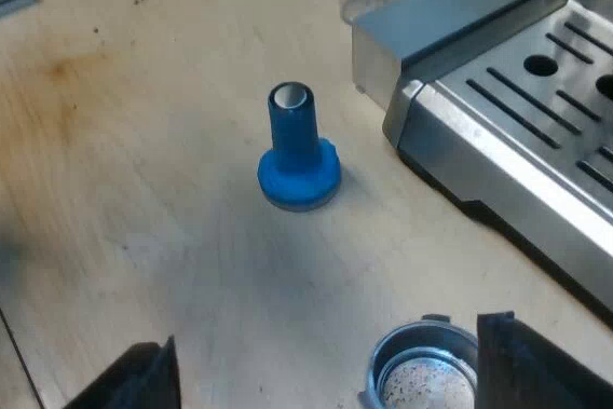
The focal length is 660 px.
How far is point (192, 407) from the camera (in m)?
0.326
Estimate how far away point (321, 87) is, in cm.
46.3
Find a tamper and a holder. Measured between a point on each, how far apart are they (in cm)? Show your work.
Tamper: pixel (299, 154), depth ≈ 37.7 cm
Holder: pixel (425, 393), depth ≈ 31.7 cm
Gap in the image plane ≈ 13.6 cm
Depth gap = 37.7 - 31.7 = 6.0 cm
Straight-line distance = √(gap in the image plane² + depth gap²) = √(13.6² + 6.0²) = 14.9 cm
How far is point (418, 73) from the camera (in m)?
0.385
